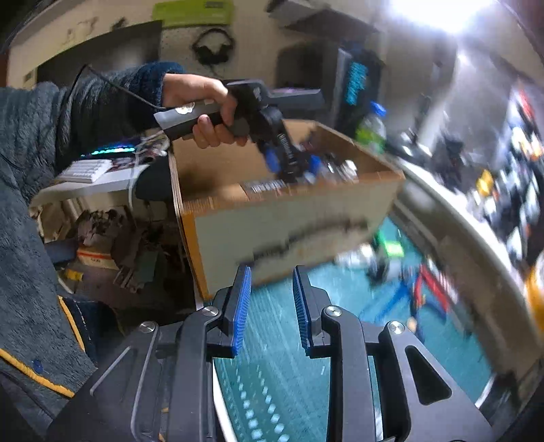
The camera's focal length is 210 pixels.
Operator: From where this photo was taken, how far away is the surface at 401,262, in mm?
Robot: Around 304 mm.
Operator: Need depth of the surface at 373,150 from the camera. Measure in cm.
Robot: Around 37 cm.
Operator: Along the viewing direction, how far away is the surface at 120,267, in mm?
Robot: 1011 mm.
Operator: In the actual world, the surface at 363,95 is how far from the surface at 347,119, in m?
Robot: Roughly 0.09 m in a straight line.
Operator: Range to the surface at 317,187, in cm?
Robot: Estimated at 22 cm.
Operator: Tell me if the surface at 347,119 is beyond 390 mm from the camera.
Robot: Yes.
